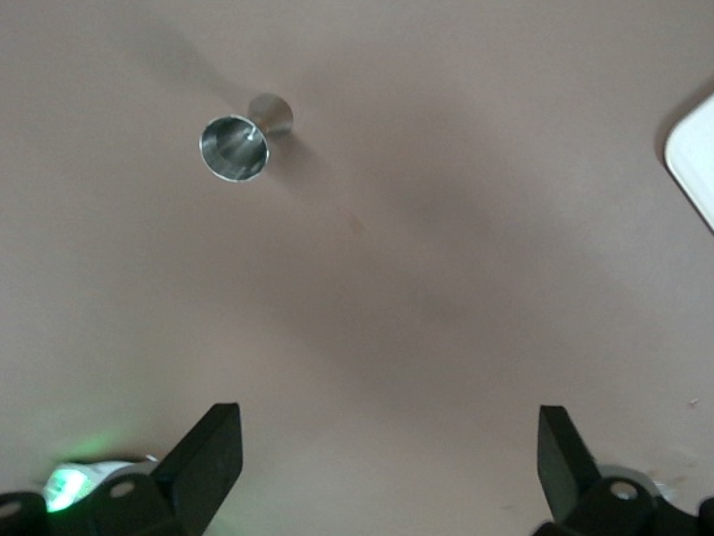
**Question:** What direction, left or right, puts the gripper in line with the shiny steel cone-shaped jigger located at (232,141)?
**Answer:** Left.

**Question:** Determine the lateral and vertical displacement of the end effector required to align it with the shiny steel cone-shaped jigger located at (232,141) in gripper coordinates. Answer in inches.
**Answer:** Left: 5.1 inches and up: 4.7 inches.

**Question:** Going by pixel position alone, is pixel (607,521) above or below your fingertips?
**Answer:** Below.

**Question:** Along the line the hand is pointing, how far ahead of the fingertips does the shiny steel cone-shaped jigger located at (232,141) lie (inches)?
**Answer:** 8.6 inches.

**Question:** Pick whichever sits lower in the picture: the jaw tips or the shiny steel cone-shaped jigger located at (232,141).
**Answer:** The jaw tips.

